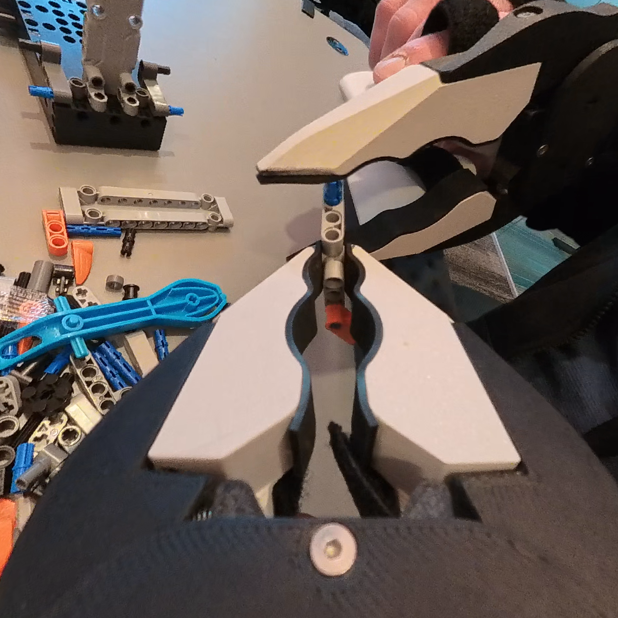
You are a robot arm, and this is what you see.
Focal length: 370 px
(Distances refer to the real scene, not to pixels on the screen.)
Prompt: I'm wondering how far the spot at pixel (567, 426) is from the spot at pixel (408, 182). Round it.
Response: 0.14 m

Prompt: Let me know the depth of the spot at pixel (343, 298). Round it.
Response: 0.13 m

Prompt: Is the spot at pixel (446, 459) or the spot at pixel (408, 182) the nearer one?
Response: the spot at pixel (446, 459)

